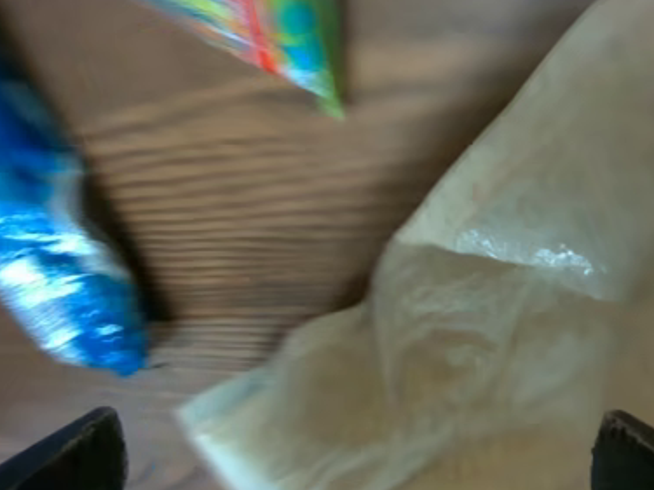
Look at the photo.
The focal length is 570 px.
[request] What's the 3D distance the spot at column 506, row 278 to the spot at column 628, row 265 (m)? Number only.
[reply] 0.034
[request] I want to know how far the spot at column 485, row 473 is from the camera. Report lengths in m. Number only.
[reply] 0.193
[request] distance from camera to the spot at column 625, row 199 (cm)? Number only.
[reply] 14.6
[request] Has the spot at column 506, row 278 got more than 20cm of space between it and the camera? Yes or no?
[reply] No.
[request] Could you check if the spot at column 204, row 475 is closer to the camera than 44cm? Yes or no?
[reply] Yes.
